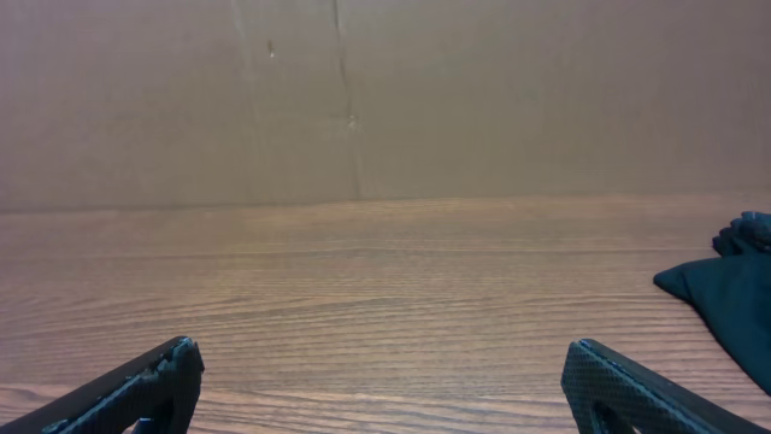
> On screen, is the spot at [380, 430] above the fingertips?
No.
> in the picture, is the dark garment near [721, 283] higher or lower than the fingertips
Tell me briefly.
In the picture, the dark garment near [721, 283] appears higher than the fingertips.
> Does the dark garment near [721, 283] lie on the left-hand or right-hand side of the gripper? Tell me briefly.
The answer is right.
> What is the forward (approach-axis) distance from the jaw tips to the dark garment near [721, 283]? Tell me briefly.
Roughly 9.0 inches ahead of the tips.
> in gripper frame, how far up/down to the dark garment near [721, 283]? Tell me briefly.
It's 5.3 inches down.
